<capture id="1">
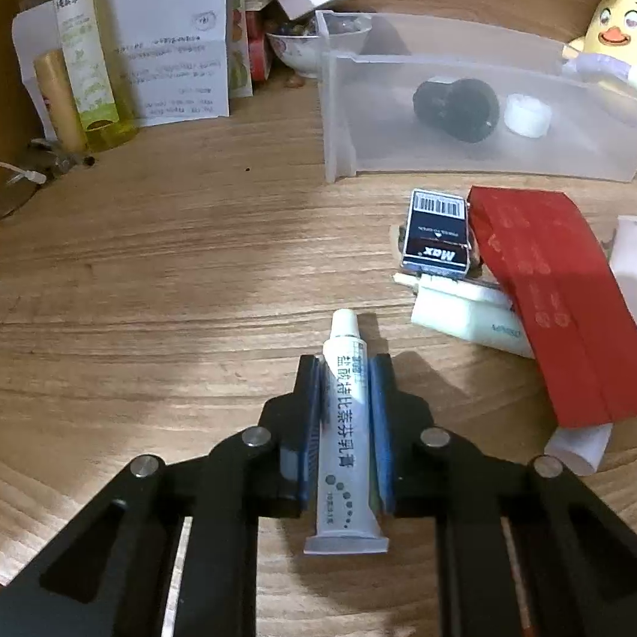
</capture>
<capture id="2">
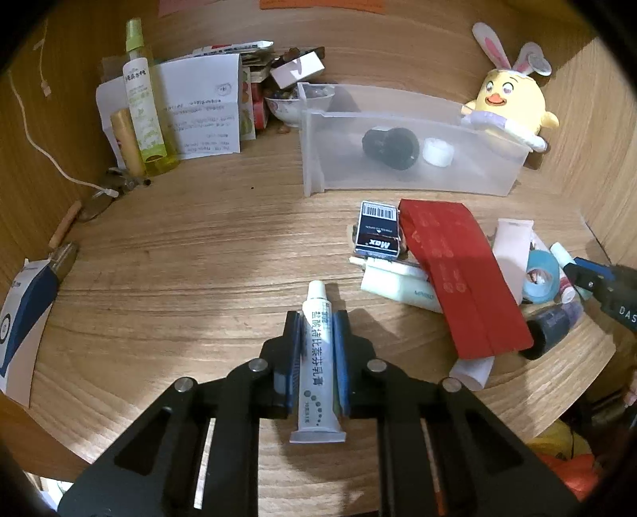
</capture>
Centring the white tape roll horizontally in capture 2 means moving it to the left.
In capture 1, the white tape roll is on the right.
